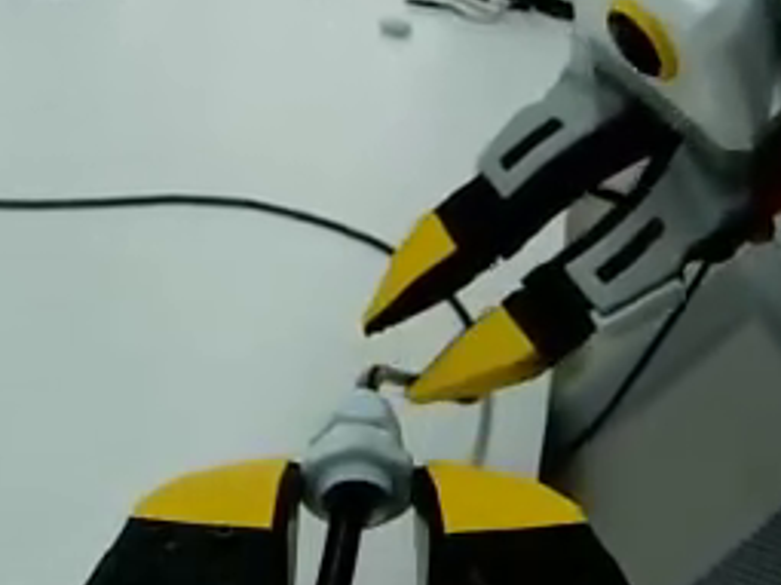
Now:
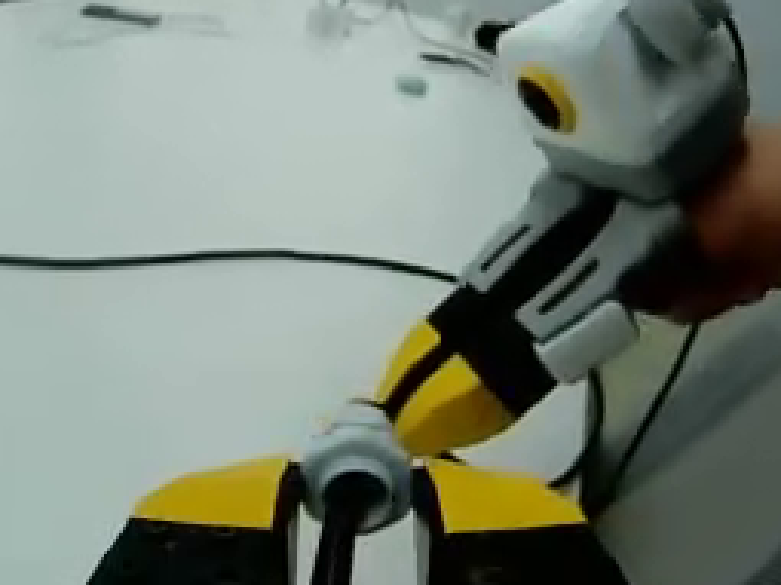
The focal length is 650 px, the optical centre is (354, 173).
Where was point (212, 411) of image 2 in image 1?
[176, 348]
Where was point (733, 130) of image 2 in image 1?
moved
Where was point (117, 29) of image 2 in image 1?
out of view
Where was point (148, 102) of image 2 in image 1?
[128, 45]
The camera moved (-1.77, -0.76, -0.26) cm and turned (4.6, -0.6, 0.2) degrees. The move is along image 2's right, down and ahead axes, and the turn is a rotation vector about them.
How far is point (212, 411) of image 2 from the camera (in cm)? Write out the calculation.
Match in image 1: (176, 348)
Lens distortion: too large to triangulate
Estimated depth ≈ 36.1 cm
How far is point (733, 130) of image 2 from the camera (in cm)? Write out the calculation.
Match in image 1: it moved, so can't triangulate
Estimated depth ≈ 20.5 cm
